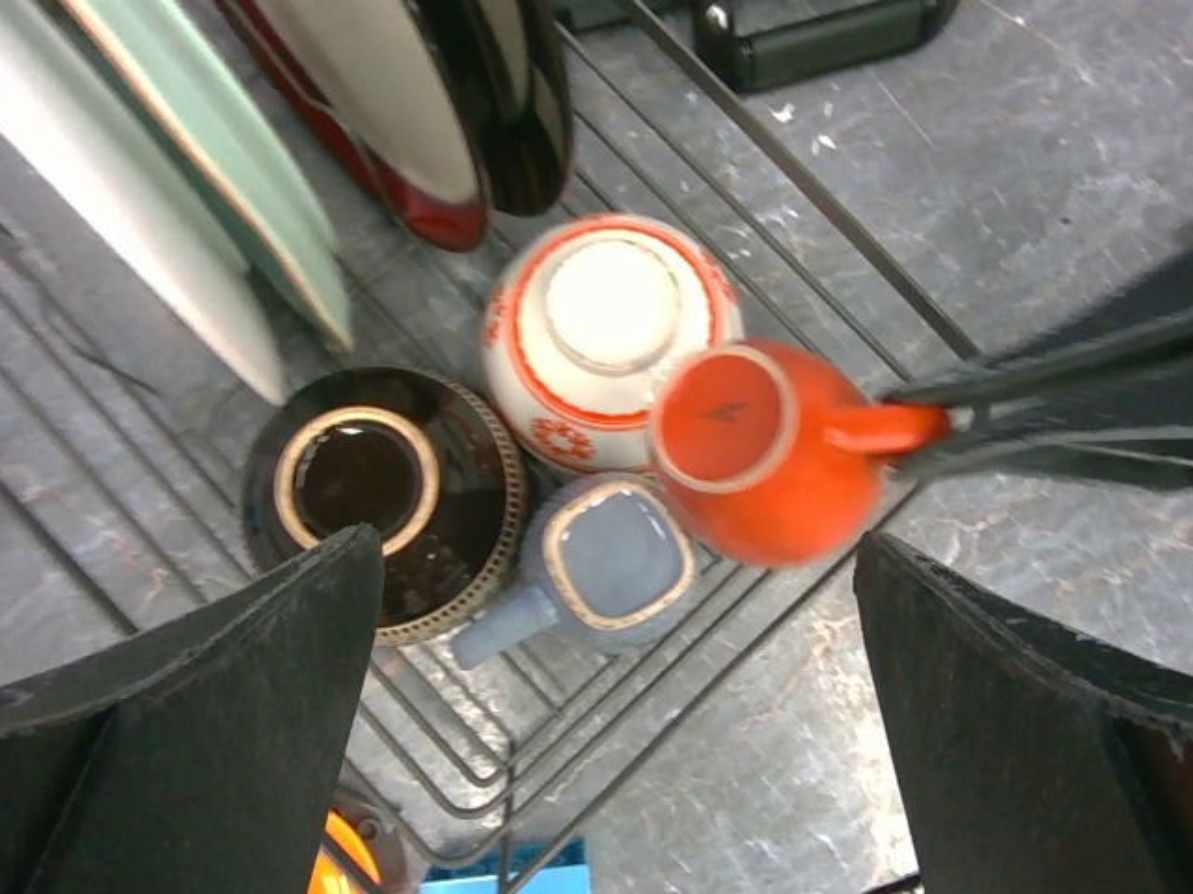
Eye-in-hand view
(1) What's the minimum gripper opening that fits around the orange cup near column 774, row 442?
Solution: 6 cm
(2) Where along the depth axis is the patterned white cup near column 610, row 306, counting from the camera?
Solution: 29 cm
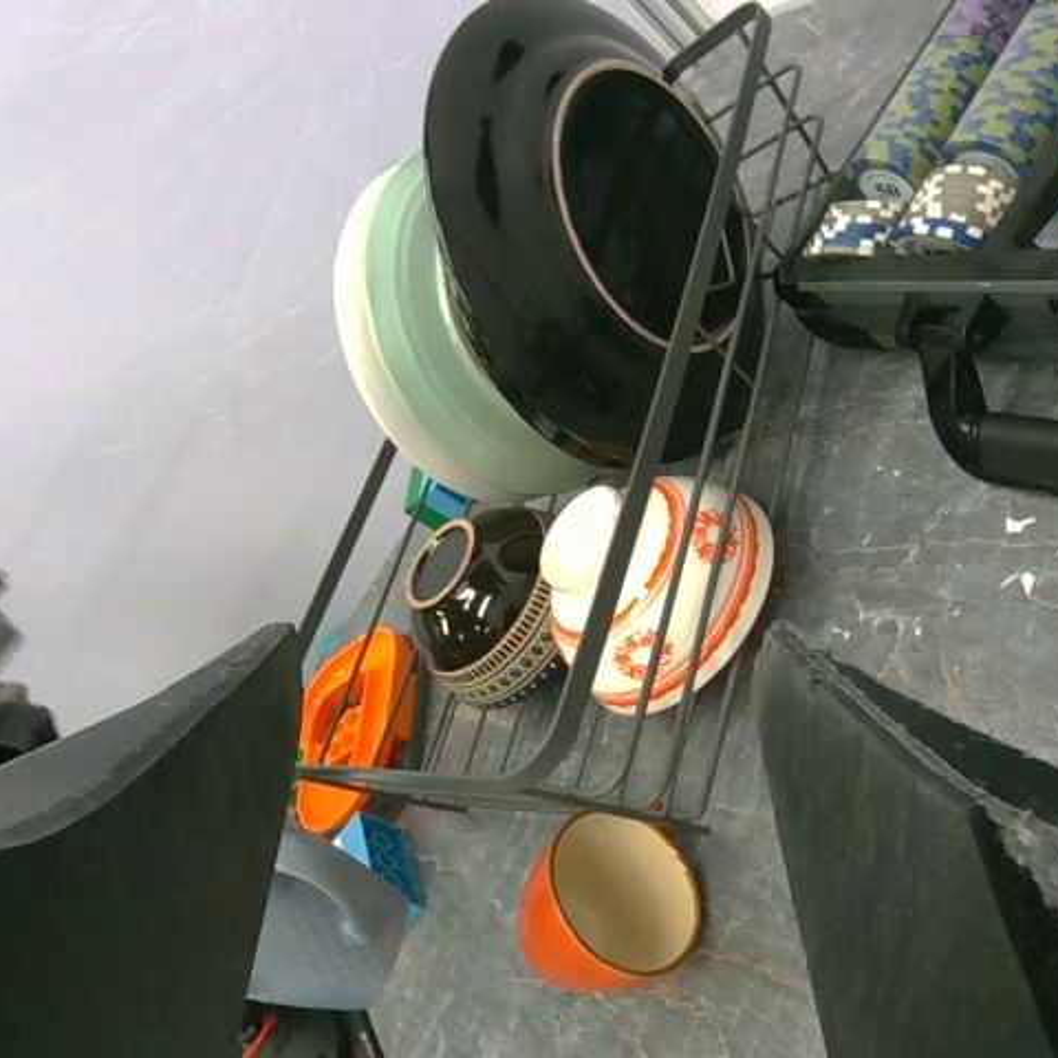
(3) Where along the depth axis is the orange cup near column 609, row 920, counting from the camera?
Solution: 35 cm
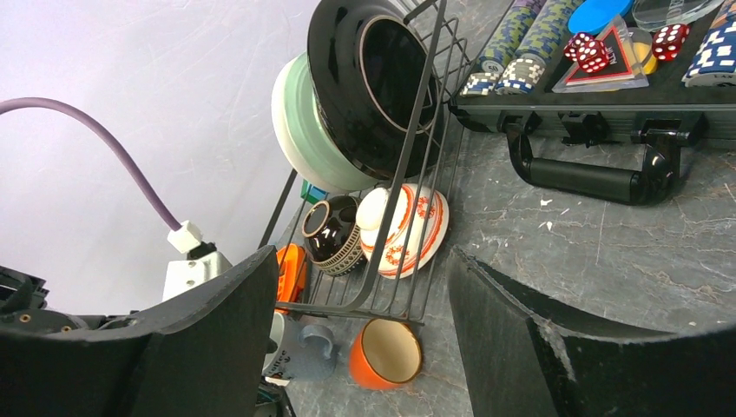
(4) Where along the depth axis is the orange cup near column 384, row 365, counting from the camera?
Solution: 34 cm
